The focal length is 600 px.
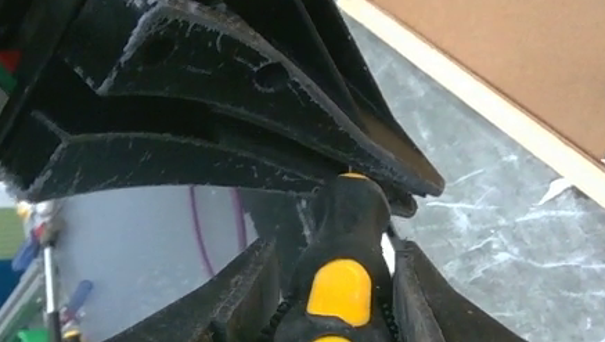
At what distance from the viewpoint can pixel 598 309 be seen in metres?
0.307

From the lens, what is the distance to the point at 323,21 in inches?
7.71

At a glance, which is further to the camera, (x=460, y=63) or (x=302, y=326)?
(x=460, y=63)

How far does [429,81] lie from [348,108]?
0.231 meters

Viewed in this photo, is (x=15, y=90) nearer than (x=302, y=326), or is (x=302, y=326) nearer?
(x=302, y=326)

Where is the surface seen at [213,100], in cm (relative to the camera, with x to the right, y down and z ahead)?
(-2.0, -1.6, 14.2)

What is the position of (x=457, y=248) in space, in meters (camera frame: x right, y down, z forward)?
(0.099, 0.049, 0.373)

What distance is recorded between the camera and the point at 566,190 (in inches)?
12.64

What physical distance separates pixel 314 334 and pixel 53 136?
67 millimetres

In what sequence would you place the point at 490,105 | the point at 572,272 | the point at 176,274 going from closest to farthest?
the point at 572,272 → the point at 490,105 → the point at 176,274

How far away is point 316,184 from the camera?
177mm

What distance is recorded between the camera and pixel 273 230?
48.7 cm

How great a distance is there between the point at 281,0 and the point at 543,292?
0.243m

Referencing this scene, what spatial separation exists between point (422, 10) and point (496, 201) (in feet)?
0.452

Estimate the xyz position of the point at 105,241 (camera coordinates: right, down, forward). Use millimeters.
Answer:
(-218, 79, 694)

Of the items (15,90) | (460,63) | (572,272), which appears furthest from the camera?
(460,63)

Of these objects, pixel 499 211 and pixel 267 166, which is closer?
pixel 267 166

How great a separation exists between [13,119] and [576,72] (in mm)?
288

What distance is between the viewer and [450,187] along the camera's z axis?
0.378 metres

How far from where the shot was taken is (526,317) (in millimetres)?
337

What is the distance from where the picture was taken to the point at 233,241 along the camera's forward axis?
20.83 inches

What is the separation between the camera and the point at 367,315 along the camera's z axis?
10.8 centimetres

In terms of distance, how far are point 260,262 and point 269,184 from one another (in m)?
0.054
